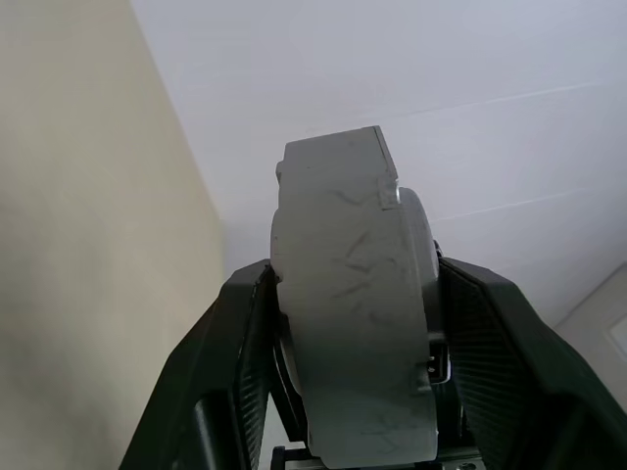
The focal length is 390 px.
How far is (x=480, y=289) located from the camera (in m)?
0.074

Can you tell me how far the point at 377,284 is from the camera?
79mm

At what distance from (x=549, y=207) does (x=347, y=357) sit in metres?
1.034

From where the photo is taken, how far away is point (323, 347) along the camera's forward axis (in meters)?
0.080

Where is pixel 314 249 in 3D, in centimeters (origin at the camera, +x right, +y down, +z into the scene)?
(0.0, 0.3, 8.4)

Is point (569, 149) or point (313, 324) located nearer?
point (313, 324)

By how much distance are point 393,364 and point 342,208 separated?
0.118 feet

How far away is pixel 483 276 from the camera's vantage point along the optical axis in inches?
3.12

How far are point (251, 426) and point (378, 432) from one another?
1.29 inches

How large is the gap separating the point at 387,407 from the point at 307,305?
29mm

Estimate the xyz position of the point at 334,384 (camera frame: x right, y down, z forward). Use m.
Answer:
(0.005, 0.032, 0.083)

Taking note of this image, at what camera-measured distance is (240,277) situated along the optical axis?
8.6cm

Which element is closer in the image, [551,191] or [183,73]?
[183,73]

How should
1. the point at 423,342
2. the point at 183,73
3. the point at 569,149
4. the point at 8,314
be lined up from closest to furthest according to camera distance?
the point at 423,342 < the point at 8,314 < the point at 183,73 < the point at 569,149

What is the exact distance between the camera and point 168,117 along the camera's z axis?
582 millimetres

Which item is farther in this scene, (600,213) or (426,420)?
(600,213)

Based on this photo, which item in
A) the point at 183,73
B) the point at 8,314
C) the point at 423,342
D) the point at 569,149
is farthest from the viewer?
the point at 569,149

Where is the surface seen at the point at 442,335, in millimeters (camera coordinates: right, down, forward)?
(29, 22, 85)

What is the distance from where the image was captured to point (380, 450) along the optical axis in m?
0.089

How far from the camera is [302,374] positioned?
0.082m

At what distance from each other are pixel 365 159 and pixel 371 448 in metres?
0.072

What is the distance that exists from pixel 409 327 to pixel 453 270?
0.018 m

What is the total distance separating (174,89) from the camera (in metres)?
0.610
